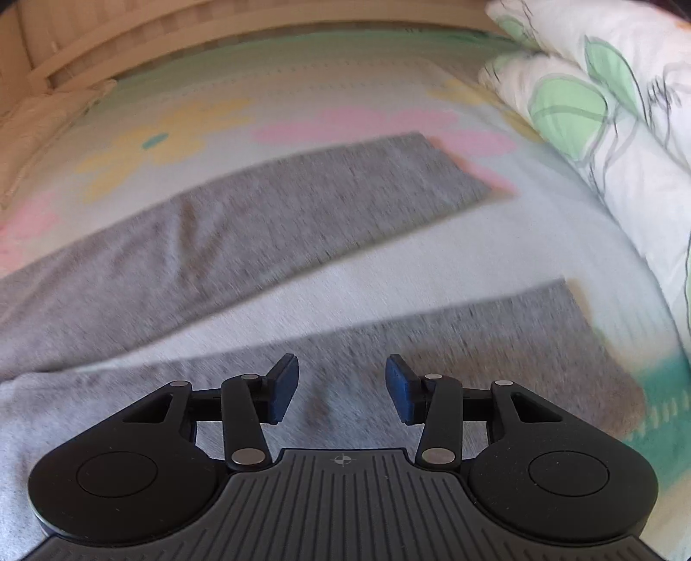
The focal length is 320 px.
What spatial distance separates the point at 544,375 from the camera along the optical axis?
163 mm

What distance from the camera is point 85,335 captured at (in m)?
0.192

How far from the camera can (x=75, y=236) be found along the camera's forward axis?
0.283 metres

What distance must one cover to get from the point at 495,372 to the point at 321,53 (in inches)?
28.94

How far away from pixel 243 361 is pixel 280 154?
0.235 metres

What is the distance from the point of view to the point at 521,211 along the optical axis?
0.251 m

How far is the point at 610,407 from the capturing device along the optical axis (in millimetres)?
143

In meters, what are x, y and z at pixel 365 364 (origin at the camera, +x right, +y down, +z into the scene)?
(0.012, 0.040, 0.176)

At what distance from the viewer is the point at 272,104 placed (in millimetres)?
423

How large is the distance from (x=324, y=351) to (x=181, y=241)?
16.3 centimetres

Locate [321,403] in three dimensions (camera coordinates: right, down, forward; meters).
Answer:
(-0.012, 0.059, 0.164)

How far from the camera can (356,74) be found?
1.587 ft

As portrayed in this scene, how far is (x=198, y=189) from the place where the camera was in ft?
0.971

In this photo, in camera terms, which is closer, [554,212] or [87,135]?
[554,212]

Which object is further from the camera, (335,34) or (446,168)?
(335,34)

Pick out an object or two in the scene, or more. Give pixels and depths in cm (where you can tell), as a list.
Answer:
- pillow (604,108)
- flower-printed bed sheet (302,104): 41.1 cm
- grey soft jersey pants (267,224): 25.2 cm

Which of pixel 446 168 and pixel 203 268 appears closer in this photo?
pixel 203 268

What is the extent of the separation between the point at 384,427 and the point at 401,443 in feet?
0.039
